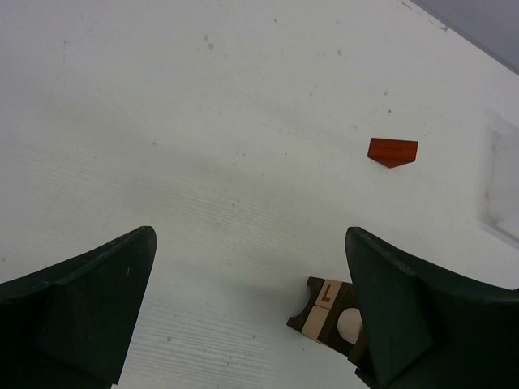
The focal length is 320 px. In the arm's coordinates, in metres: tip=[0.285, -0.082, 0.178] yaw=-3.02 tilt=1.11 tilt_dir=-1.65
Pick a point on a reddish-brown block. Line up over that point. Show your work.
Reddish-brown block: at (393, 153)
Spot straight below the gripper: (186, 260)
Gap right in the image ≈ 0.258 m
Gap up in the image ≈ 0.140 m
Image right, in the arm's axes = (cos(yaw), sin(yaw)) = (cos(-3.02), sin(-3.02)) = (-0.993, -0.121)
Image up, in the arm's axes = (-sin(yaw), cos(yaw)) = (0.121, -0.993)
Move = gap right · image right + gap up · image up = 0.258 · (-0.993, -0.121) + 0.140 · (0.121, -0.993) = (-0.239, -0.170) m
Target = tip + move = (0.285, -0.082) + (-0.239, -0.170) = (0.046, -0.252) m
Length of the move = √((-0.239)² + (-0.170)²) = 0.293 m
Lined up to begin with (within 0.02 m)? 0.293 ≥ 0.02, so no
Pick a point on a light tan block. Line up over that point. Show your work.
Light tan block: at (330, 288)
Spot straight below the gripper: (186, 260)
Gap right in the image ≈ 0.139 m
Gap up in the image ≈ -0.028 m
Image right, in the arm's axes = (cos(yaw), sin(yaw)) = (cos(-3.02), sin(-3.02)) = (-0.993, -0.121)
Image up, in the arm's axes = (-sin(yaw), cos(yaw)) = (0.121, -0.993)
Move = gap right · image right + gap up · image up = 0.139 · (-0.993, -0.121) + (-0.028) · (0.121, -0.993) = (-0.141, 0.011) m
Target = tip + move = (0.285, -0.082) + (-0.141, 0.011) = (0.144, -0.071) m
Length of the move = √((-0.141)² + 0.011²) = 0.141 m
Lined up to begin with (within 0.02 m)? 0.141 ≥ 0.02, so no
